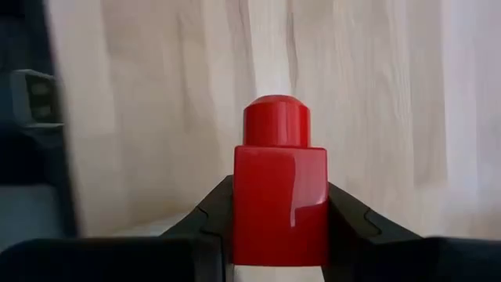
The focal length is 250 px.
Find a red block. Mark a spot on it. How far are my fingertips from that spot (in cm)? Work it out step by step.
Where the fingertips would meet: at (276, 184), depth ≈ 10.9 cm
Red block: at (280, 167), depth ≈ 7.7 cm
Forward = object depth - fingertip depth = 7.7 - 10.9 = -3.2 cm
Right of the fingertips ≈ -0.2 cm
Down from the fingertips ≈ -1.1 cm
Distance = sqrt(forward^2 + right^2 + down^2) = sqrt((-3.2)^2 + (-0.2)^2 + (-1.1)^2) = 3.4 cm
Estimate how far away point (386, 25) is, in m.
0.282
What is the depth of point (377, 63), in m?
0.283
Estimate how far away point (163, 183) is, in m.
0.248
